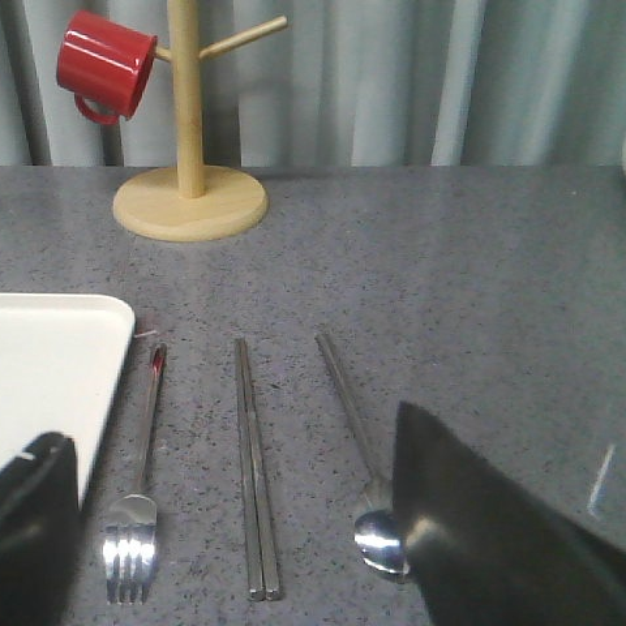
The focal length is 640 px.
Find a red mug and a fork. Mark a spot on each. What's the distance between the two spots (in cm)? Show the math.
Red mug: at (104, 59), depth ≈ 52.3 cm
Fork: at (131, 521), depth ≈ 31.3 cm
Difference in the image plane ≈ 30.6 cm
Depth difference = 52.3 - 31.3 = 21.0 cm
Total distance = √(difference in the image plane² + depth difference²) = √(30.6² + 21.0²) = 37.1 cm
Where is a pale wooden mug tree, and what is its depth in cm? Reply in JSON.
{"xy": [194, 201], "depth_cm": 60.3}
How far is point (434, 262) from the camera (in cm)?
52.5
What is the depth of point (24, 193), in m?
0.650
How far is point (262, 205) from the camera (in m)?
0.599
